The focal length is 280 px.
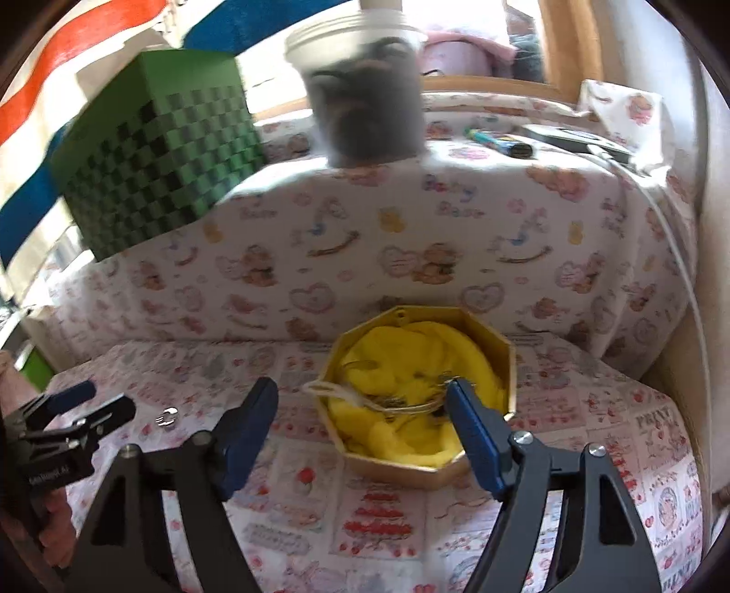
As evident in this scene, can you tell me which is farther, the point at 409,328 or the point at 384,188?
the point at 409,328

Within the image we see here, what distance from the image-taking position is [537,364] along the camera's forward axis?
19.4 cm

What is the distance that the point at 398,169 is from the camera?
0.15 m

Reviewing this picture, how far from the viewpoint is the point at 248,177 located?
0.710 feet

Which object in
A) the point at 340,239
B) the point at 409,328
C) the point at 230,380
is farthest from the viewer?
the point at 230,380

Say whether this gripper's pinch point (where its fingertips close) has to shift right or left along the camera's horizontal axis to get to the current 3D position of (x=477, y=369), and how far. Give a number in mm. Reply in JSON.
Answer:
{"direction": "right", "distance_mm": 71}

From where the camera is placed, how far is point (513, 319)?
214 millimetres

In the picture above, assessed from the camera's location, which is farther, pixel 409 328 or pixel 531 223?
pixel 409 328

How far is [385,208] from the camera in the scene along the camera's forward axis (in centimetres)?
16.3

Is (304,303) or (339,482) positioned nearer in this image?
(339,482)

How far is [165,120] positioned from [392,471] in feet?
0.80

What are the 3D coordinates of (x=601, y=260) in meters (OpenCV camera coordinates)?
(0.191, -0.038, 0.161)

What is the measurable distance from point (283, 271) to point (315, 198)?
0.07 metres

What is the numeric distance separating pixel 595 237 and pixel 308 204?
208 millimetres

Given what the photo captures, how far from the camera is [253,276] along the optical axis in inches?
8.34

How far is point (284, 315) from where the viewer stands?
0.24m

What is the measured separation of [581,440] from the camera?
0.14 m

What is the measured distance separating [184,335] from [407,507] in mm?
292

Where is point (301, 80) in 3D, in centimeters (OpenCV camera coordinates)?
(-4.1, -15.1, 13.8)

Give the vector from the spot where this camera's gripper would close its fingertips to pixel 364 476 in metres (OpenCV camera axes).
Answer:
(0.000, 0.070, 0.024)

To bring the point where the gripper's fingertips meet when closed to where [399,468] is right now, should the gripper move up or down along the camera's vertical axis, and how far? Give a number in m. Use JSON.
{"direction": "down", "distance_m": 0.043}

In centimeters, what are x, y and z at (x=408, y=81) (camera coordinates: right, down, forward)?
(2.9, -14.2, 13.1)

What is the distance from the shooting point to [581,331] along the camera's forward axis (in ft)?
0.69

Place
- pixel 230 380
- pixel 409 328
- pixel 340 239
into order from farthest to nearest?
pixel 230 380 > pixel 409 328 > pixel 340 239

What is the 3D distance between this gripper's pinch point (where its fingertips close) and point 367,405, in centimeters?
2.5

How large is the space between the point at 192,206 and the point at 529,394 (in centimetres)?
27.2

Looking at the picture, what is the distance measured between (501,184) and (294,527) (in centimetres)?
24.2
